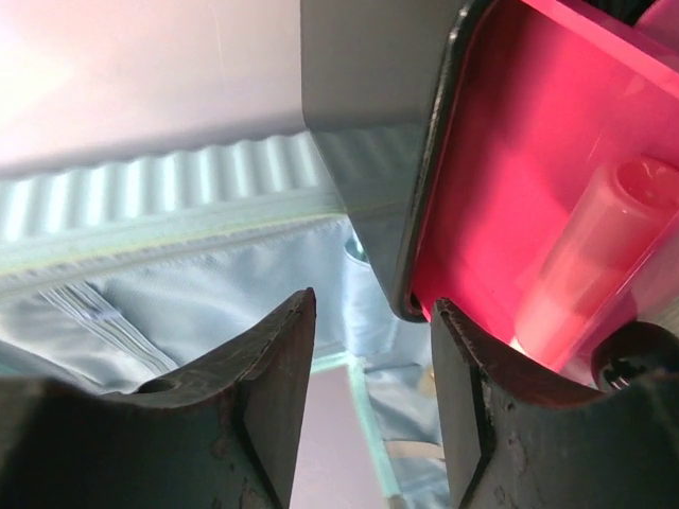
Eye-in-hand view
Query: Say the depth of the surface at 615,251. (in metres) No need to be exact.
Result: about 0.12 m
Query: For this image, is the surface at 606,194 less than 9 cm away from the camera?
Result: no
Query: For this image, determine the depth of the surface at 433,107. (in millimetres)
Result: about 155 mm
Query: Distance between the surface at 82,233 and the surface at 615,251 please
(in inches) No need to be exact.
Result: about 15 in
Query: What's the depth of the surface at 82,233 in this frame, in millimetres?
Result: about 385 mm
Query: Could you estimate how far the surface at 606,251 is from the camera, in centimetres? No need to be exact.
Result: about 12 cm
